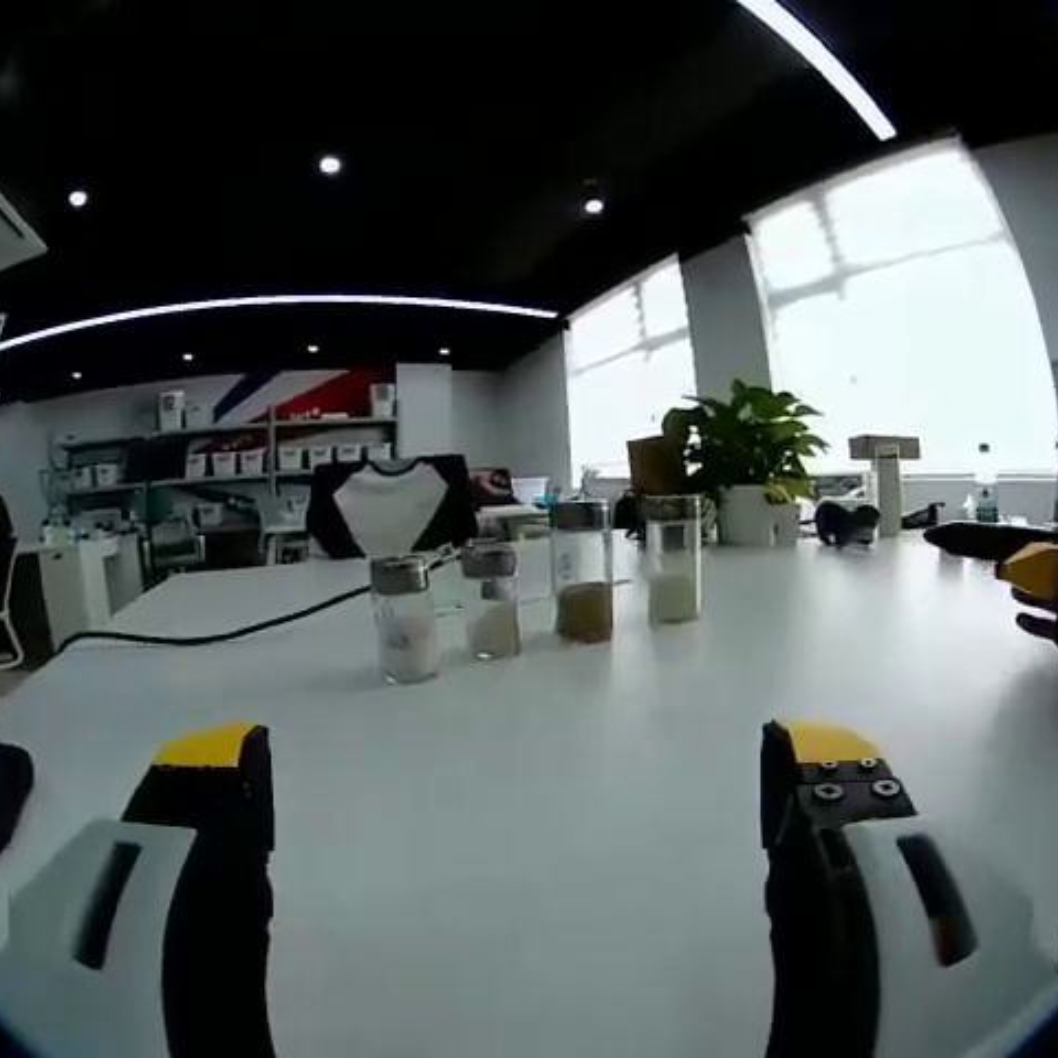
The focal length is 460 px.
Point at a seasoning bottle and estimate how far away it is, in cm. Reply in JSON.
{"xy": [580, 523], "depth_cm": 38.1}
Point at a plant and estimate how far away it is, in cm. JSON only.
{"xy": [752, 439], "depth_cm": 89.0}
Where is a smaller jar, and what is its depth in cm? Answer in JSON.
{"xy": [673, 516], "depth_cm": 41.4}
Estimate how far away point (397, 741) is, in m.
0.231
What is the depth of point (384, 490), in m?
1.225
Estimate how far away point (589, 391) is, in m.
4.158
